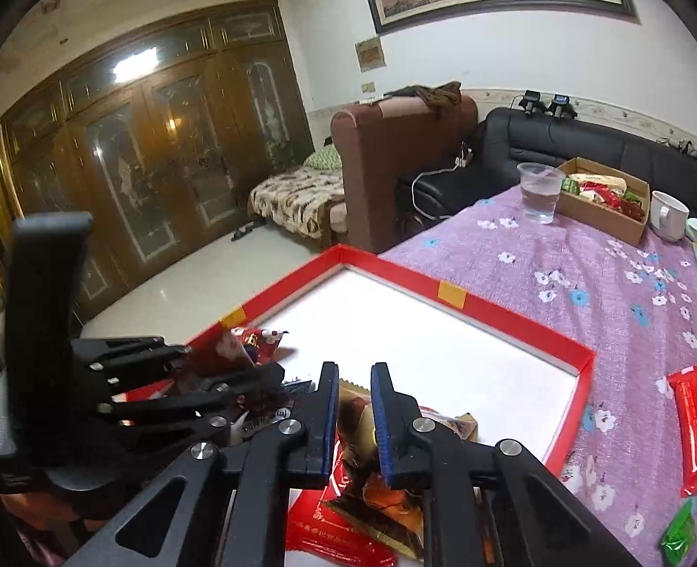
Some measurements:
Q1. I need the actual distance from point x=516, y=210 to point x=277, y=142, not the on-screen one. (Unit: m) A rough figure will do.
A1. Around 3.0 m.

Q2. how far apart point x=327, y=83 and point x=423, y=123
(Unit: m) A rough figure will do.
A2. Around 1.8 m.

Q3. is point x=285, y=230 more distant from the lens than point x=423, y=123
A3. Yes.

